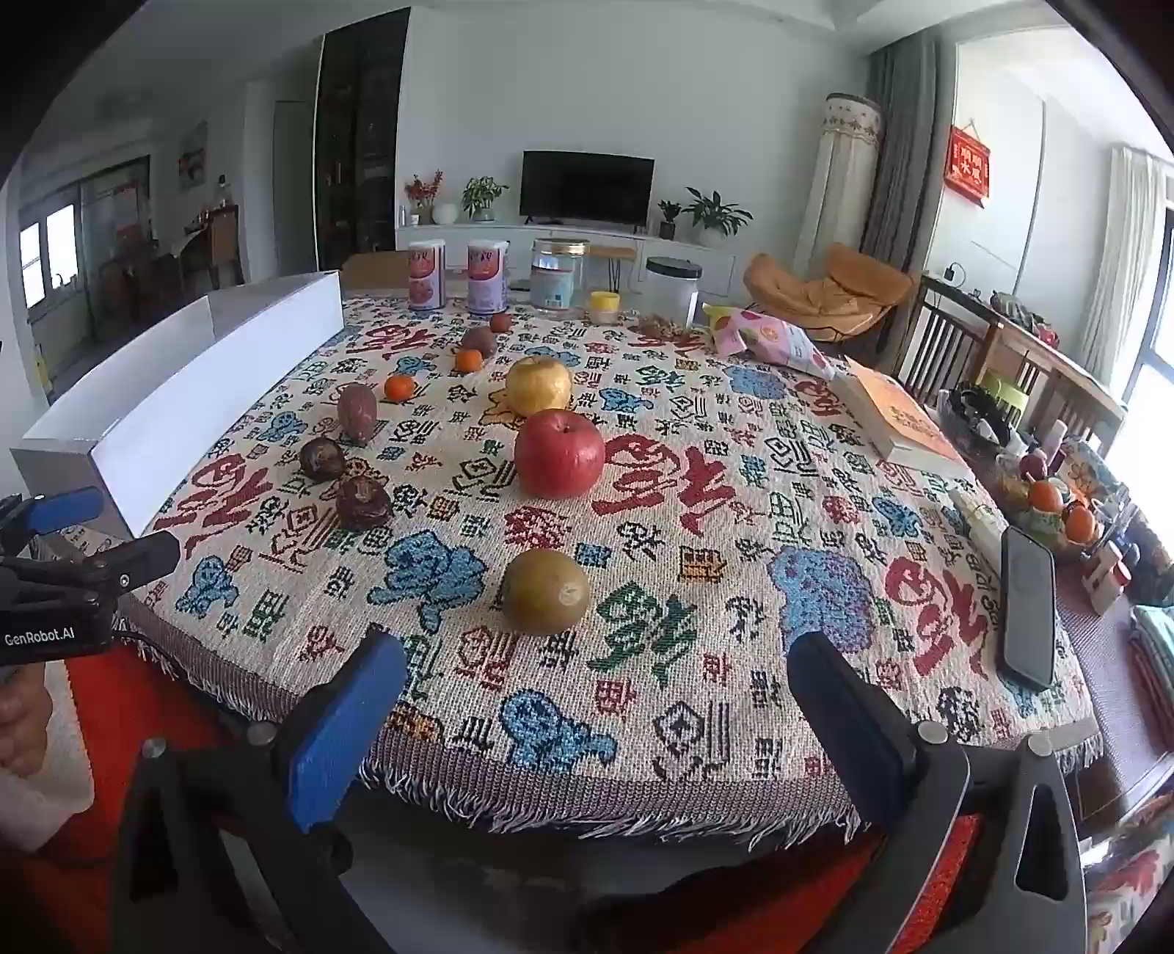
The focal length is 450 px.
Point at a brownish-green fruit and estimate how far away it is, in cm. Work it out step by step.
Pixel: (544, 588)
Edge pixels: (502, 592), (590, 592)
Apparent size = 590 - 502 = 88 px
Actual size ≈ 4.6 cm
Distance = focal length * actual size / apparent size = 450 * 4.6 / 88 = 23.5 cm
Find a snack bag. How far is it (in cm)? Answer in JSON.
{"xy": [776, 343], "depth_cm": 58.6}
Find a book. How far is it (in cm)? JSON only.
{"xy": [894, 422], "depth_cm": 44.8}
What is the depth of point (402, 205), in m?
2.48
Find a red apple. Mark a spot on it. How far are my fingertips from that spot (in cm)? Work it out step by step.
Where the fingertips would meet: pixel (597, 629), depth ≈ 12.9 cm
Red apple: pixel (560, 452), depth ≈ 30.3 cm
Forward = object depth - fingertip depth = 30.3 - 12.9 = 17.4 cm
Right of the fingertips ≈ -2.4 cm
Down from the fingertips ≈ -7.2 cm
Total distance = sqrt(forward^2 + right^2 + down^2) = sqrt(17.4^2 + (-2.4)^2 + (-7.2)^2) = 19.0 cm
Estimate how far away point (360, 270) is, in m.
2.48
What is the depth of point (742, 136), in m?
2.04
